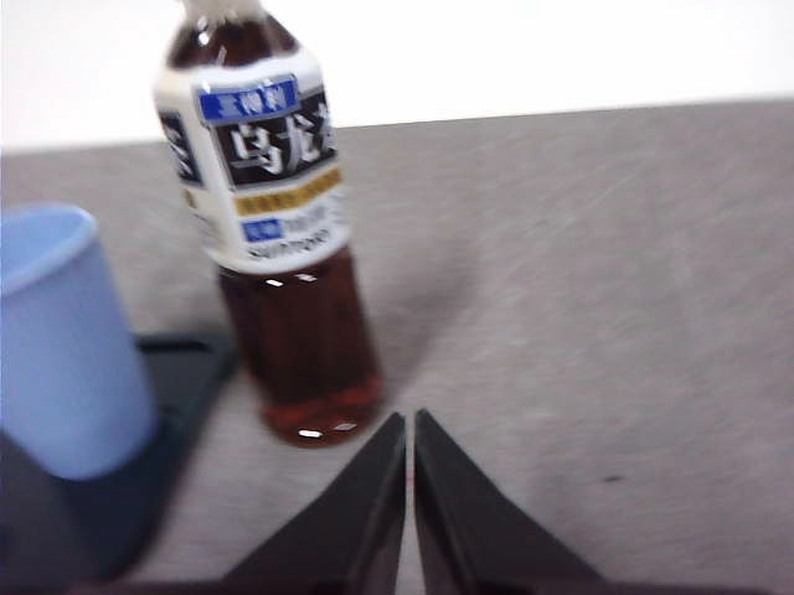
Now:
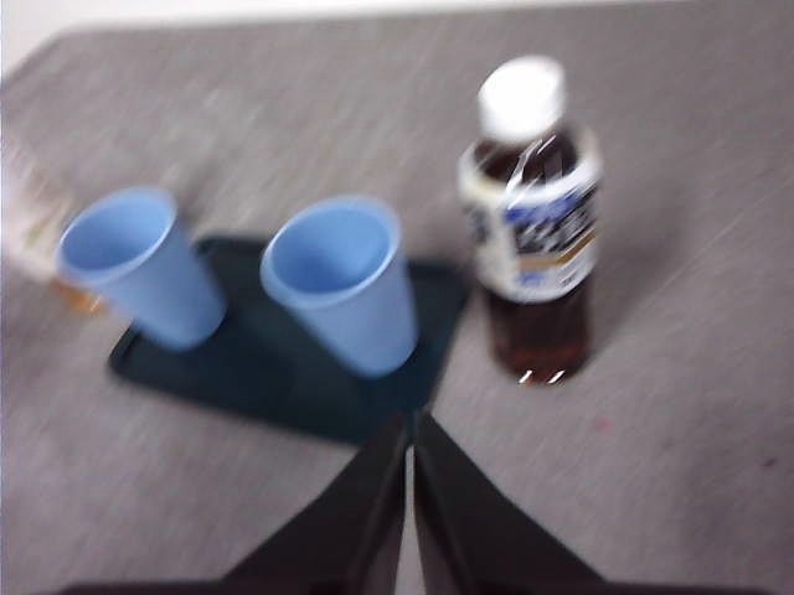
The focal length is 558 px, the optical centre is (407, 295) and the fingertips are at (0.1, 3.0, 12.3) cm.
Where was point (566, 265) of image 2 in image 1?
[306, 210]
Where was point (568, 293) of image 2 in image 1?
[320, 264]
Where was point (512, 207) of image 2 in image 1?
[208, 88]
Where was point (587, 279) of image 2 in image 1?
[347, 257]
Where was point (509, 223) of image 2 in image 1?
[209, 120]
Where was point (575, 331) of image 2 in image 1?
[355, 358]
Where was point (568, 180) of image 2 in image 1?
[281, 63]
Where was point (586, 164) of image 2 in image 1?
[305, 55]
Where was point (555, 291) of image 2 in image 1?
[301, 257]
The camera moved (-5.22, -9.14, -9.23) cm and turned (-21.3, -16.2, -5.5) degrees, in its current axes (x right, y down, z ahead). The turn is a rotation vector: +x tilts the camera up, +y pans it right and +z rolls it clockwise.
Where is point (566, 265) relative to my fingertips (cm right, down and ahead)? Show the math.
Same point in image 1: (306, 210)
Lens distortion: small
With the camera's turn undone = (306, 210) rotated by (21.3, 16.2, 5.5) degrees = (485, -29)
Parallax in y = -29 − 265 = -294 px
Pixels from centre = -29 − 295 = -324 px
Depth = (focal length × move down − pixels from centre × move ahead) / parallax = (558 × (-9.14) − (-324) × (-9.23)) / (-294) = (-5100.12 − 2990.52) / (-294) = -8090.64 / (-294) = 27.5 cm
Right of the camera = (x − centre x) × depth / focal length = (566 − 407) × 27.5 / 558 = 7.8 cm
Down from the camera = (y − centre y) × depth / focal length = (265 − 295) × 27.5 / 558 = -1.5 cm
From the fingertips = (right, down, depth) − fingertips = (7.8, -1.5, 27.5) − (0.1, 3.0, 12.3) = (7.7, -4.5, 15.2) cm
Would the fingertips close on that exact spot? no
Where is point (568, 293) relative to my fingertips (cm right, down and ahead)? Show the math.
Same point in image 1: (320, 264)
Lens distortion: small
With the camera's turn undone = (320, 264) rotated by (21.3, 16.2, 5.5) degrees = (494, 39)
Parallax in y = 39 − 293 = -254 px
Pixels from centre = 39 − 295 = -256 px
Depth = (focal length × move down − pixels from centre × move ahead) / parallax = (558 × (-9.14) − (-256) × (-9.23)) / (-254) = (-5100.12 − 2362.88) / (-254) = -7463 / (-254) = 29.4 cm
Right of the camera = (x − centre x) × depth / focal length = (568 − 407) × 29.4 / 558 = 8.5 cm
Down from the camera = (y − centre y) × depth / focal length = (293 − 295) × 29.4 / 558 = -0.1 cm
From the fingertips = (right, down, depth) − fingertips = (8.5, -0.1, 29.4) − (0.1, 3.0, 12.3) = (8.4, -3.1, 17.1) cm
Would the fingertips close on that exact spot? no
